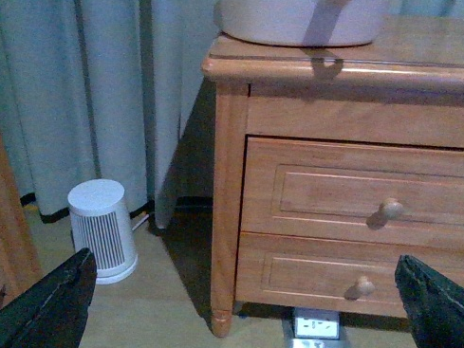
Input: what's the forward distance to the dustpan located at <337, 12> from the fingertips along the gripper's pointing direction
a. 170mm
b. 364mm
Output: b
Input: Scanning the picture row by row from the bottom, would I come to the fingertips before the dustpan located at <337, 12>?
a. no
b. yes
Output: b
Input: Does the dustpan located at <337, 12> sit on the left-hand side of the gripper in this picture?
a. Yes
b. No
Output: b
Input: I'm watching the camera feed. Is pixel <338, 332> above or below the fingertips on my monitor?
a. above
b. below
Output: b
